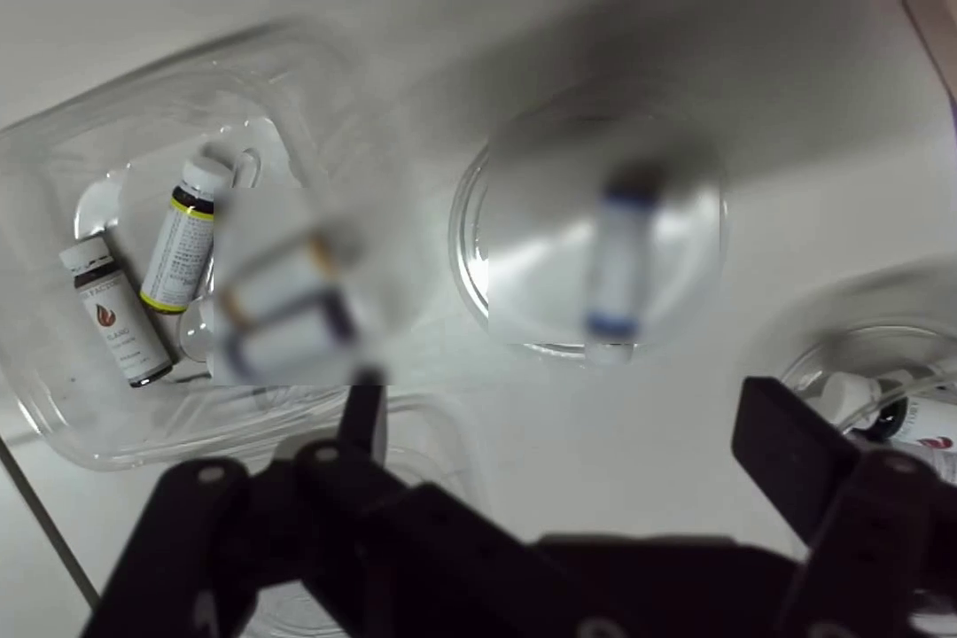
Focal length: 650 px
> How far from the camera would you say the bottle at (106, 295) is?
32.8 centimeters.
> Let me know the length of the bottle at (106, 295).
7.7 centimeters.
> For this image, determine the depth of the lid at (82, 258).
32.5 centimeters.
